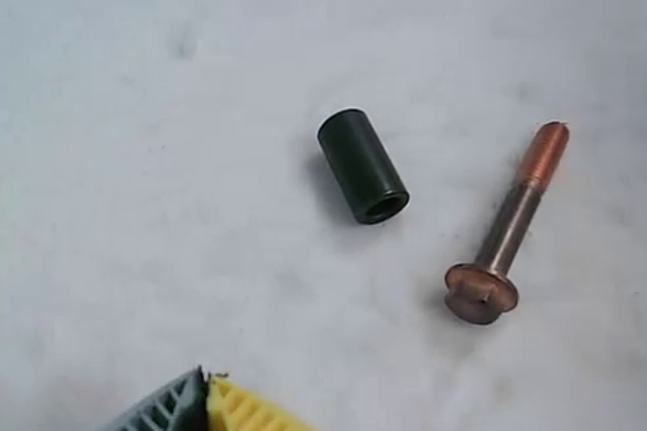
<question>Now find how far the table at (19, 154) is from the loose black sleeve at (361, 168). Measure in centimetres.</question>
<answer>Around 13.0 cm.</answer>
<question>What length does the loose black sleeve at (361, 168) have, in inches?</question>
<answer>Around 1.5 in long.</answer>
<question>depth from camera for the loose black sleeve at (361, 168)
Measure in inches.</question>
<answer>About 7.4 in from the camera.</answer>
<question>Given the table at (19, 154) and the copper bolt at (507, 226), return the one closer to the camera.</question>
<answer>The copper bolt is closest.</answer>
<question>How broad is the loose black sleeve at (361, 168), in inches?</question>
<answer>It measures about 0.7 in.</answer>
